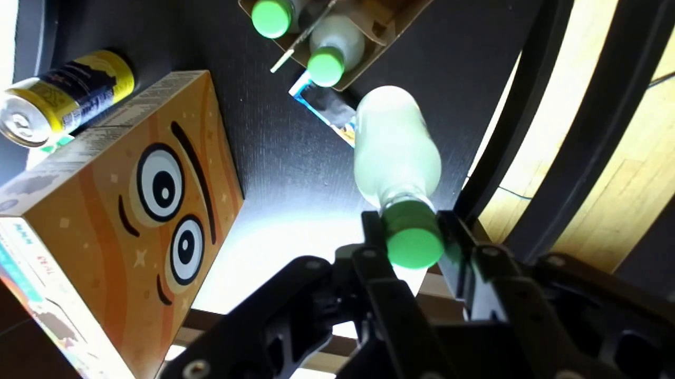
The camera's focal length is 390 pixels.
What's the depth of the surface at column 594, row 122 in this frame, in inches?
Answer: Approx. 14.2 in.
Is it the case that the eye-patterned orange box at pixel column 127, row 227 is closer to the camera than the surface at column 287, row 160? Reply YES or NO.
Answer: YES.
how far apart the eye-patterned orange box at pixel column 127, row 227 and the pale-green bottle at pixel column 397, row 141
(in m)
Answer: Approx. 0.232 m.
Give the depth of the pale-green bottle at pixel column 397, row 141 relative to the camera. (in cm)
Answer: Approx. 19.3 cm.
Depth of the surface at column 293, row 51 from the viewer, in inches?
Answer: Approx. 12.4 in.
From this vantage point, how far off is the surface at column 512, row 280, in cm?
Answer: Approx. 10.4 cm.
